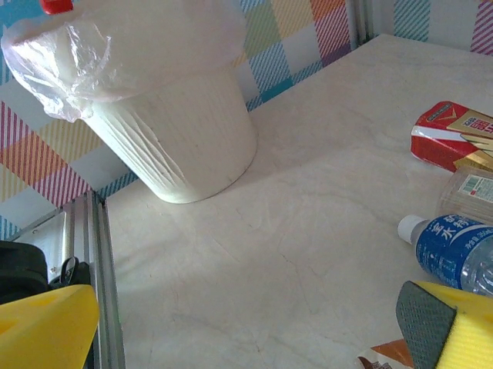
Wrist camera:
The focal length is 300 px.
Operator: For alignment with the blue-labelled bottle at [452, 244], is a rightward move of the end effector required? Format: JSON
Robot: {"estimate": true}
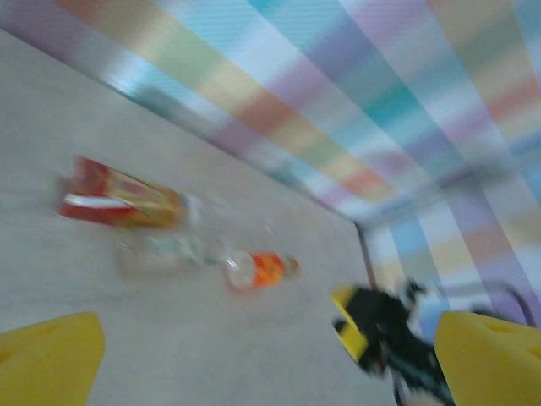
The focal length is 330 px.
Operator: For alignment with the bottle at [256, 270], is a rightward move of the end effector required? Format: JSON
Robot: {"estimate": false}
